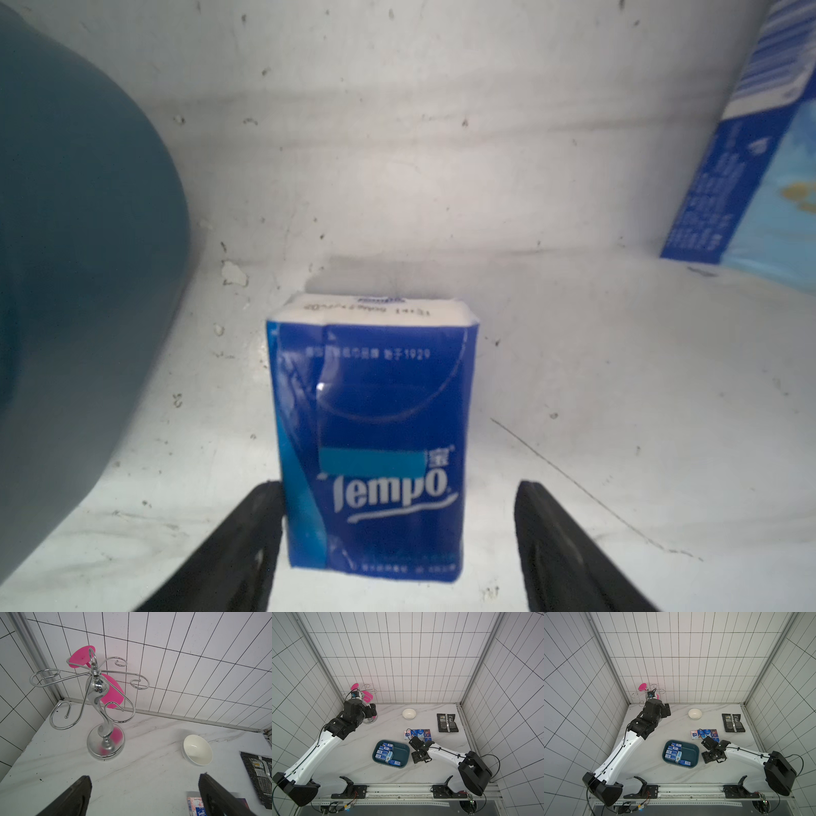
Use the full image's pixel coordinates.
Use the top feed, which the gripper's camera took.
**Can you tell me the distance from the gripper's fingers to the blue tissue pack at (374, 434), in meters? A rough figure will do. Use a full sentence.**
The blue tissue pack at (374, 434) is located 0.03 m from the end effector's fingertips.

